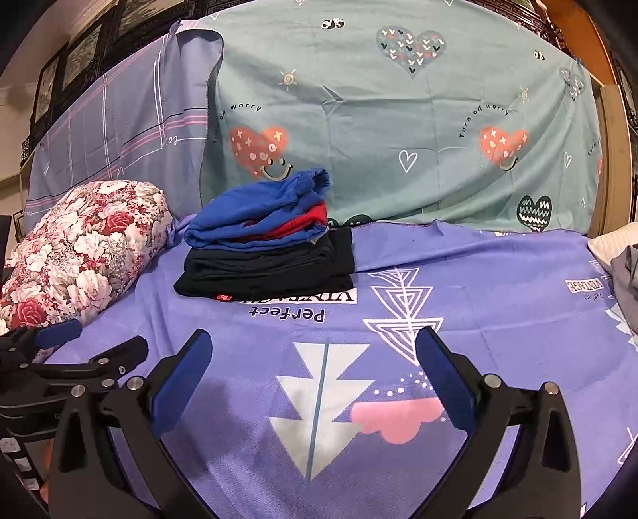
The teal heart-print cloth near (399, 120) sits 18 in from the camera.
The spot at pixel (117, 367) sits 4 in from the camera.
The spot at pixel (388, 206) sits 21 in from the camera.
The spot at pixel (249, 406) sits 9 in from the camera.
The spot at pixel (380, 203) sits 21 in from the camera.
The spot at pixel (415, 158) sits 19 in from the camera.
